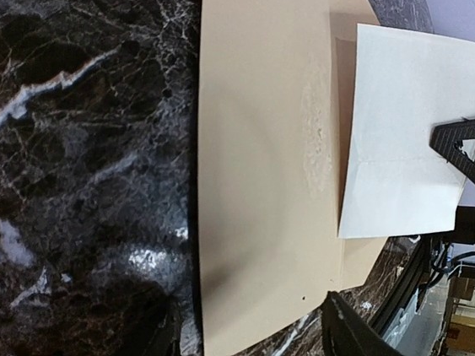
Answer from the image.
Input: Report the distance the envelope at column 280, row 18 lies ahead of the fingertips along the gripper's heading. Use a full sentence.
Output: In the pointing direction, the distance still to close between the jaws and the envelope at column 280, row 18 is 0.088 m.
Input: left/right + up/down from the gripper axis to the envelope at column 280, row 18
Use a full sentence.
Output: To line the gripper up with the envelope at column 280, row 18 in its own frame, it should move 0.015 m to the right and 0.095 m up.
